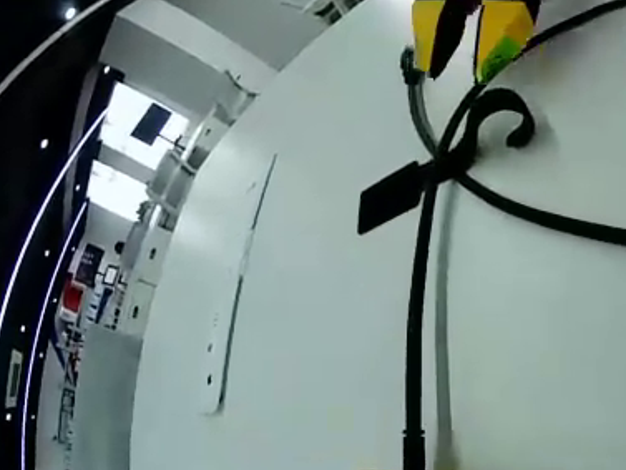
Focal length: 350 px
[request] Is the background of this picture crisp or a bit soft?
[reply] A bit soft and blurry.
[request] I'm trying to tell which is farther from the camera, pixel (326, 346) or pixel (364, 72). Answer in a sentence.
[reply] Pixel (364, 72) is the more distant one.
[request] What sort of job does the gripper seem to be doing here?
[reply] It seems to be handling or tidying a black cable on a white table.
[request] Which of these is closer to the viewer: pixel (493, 268) or pixel (239, 286)? Tell me briefly.
[reply] Pixel (493, 268), I think.
[request] Need depth of the spot seen at (394, 200) from the camera. Tell me briefly.
[reply] About 18.9 centimetres from the camera.
[request] What distance is pixel (497, 374) from the camera at? Tell me briefly.
[reply] 9.9 centimetres or so.
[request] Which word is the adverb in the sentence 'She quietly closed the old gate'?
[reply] Quietly
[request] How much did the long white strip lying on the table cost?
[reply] The photo can't tell us its price.
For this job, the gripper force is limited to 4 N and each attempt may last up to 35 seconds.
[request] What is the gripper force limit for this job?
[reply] 4 N
